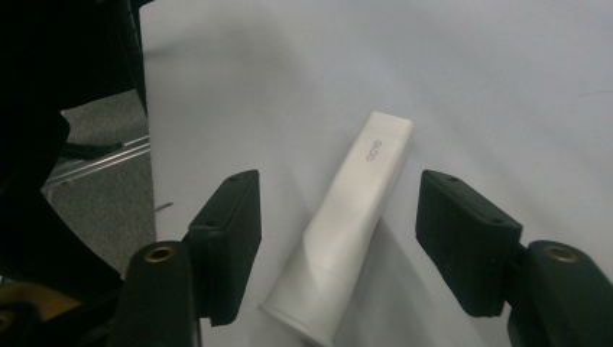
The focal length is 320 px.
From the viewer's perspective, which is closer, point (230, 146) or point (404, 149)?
point (404, 149)

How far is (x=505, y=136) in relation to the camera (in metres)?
0.141

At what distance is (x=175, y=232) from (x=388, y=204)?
0.092 metres

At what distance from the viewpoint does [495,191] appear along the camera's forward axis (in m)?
0.127

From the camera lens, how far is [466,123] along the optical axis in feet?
0.486

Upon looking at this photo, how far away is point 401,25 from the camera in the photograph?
197mm

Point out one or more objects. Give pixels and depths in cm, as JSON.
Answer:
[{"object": "smooth white tube", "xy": [347, 229], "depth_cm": 10.3}]

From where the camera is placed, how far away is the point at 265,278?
0.121 metres

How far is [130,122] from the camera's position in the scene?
1185 millimetres

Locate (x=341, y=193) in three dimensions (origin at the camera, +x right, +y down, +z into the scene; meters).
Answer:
(0.013, 0.007, 0.112)

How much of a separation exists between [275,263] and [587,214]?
0.391 ft

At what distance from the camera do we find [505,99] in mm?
153

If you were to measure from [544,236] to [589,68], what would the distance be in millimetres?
101

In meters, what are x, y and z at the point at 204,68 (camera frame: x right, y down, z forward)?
(-0.065, -0.067, 0.201)

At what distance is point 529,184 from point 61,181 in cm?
136.0

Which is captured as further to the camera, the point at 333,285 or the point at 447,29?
the point at 447,29

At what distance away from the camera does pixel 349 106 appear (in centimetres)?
16.5

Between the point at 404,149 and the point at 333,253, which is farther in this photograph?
the point at 404,149
